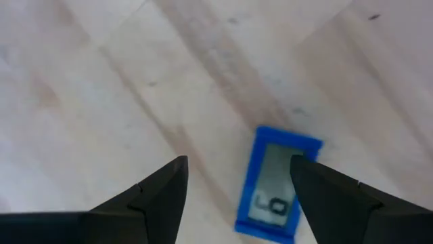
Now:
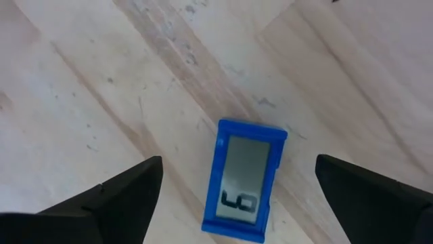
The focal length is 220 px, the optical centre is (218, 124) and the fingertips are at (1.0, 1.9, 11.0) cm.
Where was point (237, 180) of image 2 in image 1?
[271, 185]
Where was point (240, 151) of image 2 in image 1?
[275, 157]
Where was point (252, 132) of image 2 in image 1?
[288, 139]
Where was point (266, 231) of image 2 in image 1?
[296, 234]
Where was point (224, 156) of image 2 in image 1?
[261, 162]
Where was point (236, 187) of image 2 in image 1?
[269, 191]
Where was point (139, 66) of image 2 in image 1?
[180, 72]
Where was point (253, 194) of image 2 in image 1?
[285, 198]
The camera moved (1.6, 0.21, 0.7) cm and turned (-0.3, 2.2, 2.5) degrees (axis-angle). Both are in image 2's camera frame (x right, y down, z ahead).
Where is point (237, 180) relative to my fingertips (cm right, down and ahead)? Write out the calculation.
Match in image 1: (271, 185)
Lens distortion: small
Without the rotation = (271, 185) rotated by (0.3, -2.2, -2.5) degrees = (265, 181)
Shift in x = 265 - 237 = 28 px
Pixels from centre = 265 - 218 = 47 px
Depth = (focal length · move right - pixels from centre · move ahead) / shift = (220 · 1.6 - 47 · 0.7) / 28 = (352 - 32.9) / 28 = 319.1 / 28 = 11.4 cm
Right of the camera = (x - centre x) · depth / focal length = (237 - 218) · 11.4 / 220 = 1.0 cm
Down from the camera = (y - centre y) · depth / focal length = (180 - 124) · 11.4 / 220 = 2.9 cm
From the fingertips = (right, down, depth) - fingertips = (1.0, 2.9, 11.4) - (1.0, 1.9, 11.0) = (0.0, 1.0, 0.4) cm
Between the fingers? maybe
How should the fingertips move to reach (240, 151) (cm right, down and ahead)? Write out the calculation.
Match in image 1: (275, 157)
Lens distortion: small
Without the rotation = (275, 157) rotated by (0.3, -2.2, -2.5) degrees = (267, 153)
Shift in x = 267 - 240 = 27 px
Pixels from centre = 267 - 218 = 49 px
Depth = (focal length · move right - pixels from centre · move ahead) / shift = (220 · 1.6 - 49 · 0.7) / 27 = (352 - 34.3) / 27 = 317.7 / 27 = 11.8 cm
Right of the camera = (x - centre x) · depth / focal length = (240 - 218) · 11.8 / 220 = 1.2 cm
Down from the camera = (y - centre y) · depth / focal length = (151 - 124) · 11.8 / 220 = 1.4 cm
From the fingertips = (right, down, depth) - fingertips = (1.2, 1.4, 11.8) - (1.0, 1.9, 11.0) = (0.2, -0.5, 0.8) cm
Between the fingers? maybe
